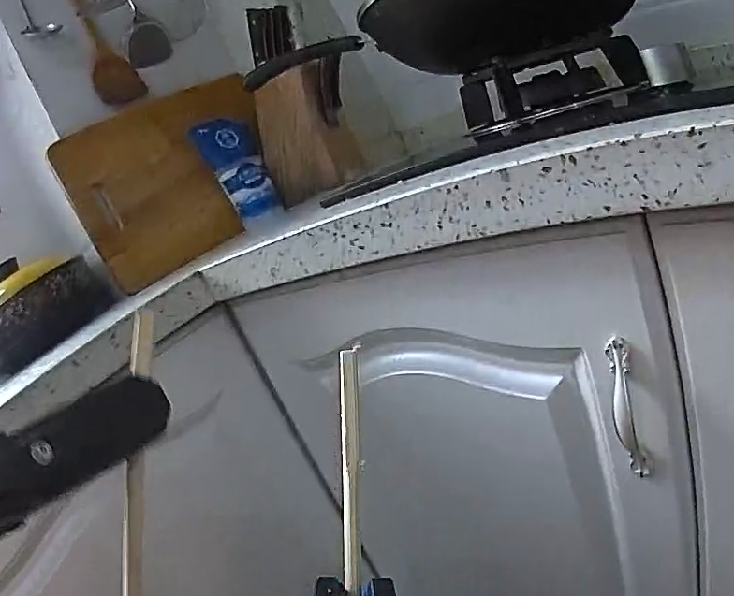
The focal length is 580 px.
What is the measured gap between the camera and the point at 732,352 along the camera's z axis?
294 mm

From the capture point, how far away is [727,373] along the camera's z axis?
30.1 cm

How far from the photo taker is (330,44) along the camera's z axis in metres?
0.67

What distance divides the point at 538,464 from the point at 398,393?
5.57 inches

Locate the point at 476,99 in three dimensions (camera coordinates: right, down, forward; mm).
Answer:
(130, -245, 664)

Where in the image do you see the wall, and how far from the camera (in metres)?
(65, 53), 0.809 metres

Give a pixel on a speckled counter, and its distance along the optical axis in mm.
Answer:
(615, 161), 276 mm

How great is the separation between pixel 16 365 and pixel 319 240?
1.881ft

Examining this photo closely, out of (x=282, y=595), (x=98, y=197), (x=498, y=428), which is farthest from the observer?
(x=98, y=197)

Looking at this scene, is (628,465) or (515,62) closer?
(628,465)

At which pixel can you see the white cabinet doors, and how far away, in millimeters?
[457, 497], 530 millimeters

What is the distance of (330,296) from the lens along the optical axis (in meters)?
0.51

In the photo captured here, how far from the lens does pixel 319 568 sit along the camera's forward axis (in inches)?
26.38

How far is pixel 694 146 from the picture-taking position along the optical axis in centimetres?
24.4

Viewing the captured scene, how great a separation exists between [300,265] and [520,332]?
188 mm

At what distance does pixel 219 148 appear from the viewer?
89.8 cm

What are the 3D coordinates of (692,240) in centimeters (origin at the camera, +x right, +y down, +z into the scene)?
(17.9, -4.2, 28.6)

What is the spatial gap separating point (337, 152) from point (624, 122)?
0.64 m

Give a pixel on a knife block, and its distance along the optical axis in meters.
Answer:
(302, 123), 0.881 meters

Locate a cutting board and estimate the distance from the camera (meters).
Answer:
(148, 190), 0.853 meters

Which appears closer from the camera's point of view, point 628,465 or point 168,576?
point 628,465

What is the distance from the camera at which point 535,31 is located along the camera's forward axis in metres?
0.50
